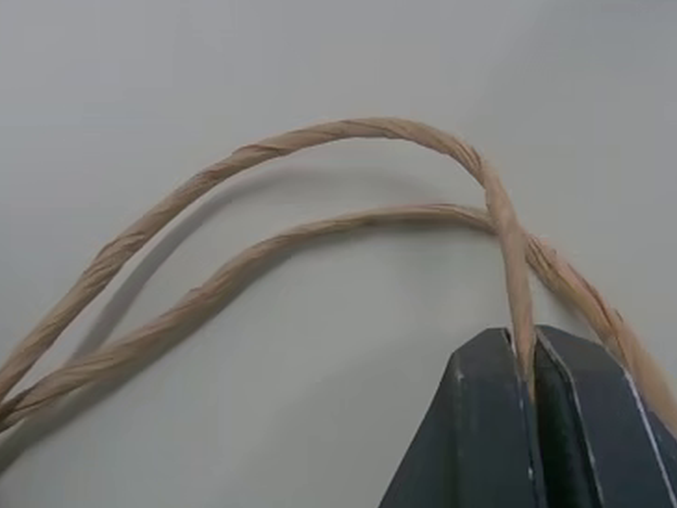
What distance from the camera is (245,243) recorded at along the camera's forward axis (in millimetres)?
125

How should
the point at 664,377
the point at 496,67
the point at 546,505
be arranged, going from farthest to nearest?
the point at 496,67, the point at 664,377, the point at 546,505

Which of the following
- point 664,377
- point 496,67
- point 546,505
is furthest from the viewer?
point 496,67

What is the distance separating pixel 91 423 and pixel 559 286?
72 mm

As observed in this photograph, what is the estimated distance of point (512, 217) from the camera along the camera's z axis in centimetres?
11.0

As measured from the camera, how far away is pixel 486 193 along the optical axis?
0.114 metres

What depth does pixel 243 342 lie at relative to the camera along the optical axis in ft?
0.381

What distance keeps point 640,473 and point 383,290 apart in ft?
0.199

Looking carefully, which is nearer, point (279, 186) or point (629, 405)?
point (629, 405)

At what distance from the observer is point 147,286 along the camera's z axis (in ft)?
0.406

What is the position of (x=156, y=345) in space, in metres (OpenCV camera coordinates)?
(-0.028, 0.015, 0.118)

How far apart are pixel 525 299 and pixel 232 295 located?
4.7cm

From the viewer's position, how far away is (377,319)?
0.114m

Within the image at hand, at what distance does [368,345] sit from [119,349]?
38mm

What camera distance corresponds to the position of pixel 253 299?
0.393 ft

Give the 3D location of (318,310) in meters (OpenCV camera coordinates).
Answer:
(-0.003, 0.009, 0.117)

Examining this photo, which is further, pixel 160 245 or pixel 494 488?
pixel 160 245

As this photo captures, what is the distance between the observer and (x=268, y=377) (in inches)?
4.42

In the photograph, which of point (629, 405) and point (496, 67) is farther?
point (496, 67)

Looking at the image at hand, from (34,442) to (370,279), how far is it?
5.5 cm

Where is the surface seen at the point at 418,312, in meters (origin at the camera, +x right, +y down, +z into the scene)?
(0.012, 0.009, 0.113)

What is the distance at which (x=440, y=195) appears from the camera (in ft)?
0.406

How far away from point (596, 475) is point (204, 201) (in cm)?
8.8
